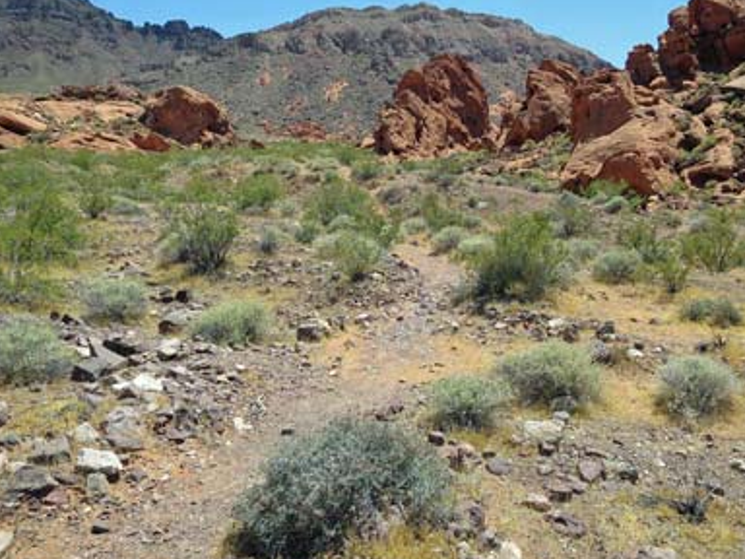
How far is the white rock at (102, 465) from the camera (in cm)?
473.0
